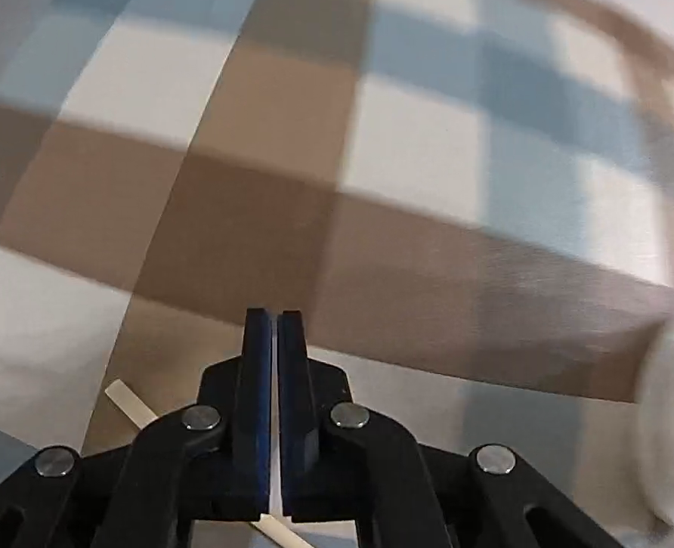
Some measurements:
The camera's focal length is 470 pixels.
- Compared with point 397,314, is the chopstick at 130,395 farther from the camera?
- no
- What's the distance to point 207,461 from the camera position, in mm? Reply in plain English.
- The distance between the lens and point 207,461 is 76 millimeters.
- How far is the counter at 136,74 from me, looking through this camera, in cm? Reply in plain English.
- Measured from the camera, the counter at 136,74 is 18 centimeters away.
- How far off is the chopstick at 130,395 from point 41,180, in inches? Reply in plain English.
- The actual distance between point 41,180 and the chopstick at 130,395 is close to 4 inches.
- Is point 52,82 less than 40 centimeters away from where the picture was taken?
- yes
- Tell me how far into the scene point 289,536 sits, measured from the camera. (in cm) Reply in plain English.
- The z-distance from the camera to point 289,536 is 14 centimeters.
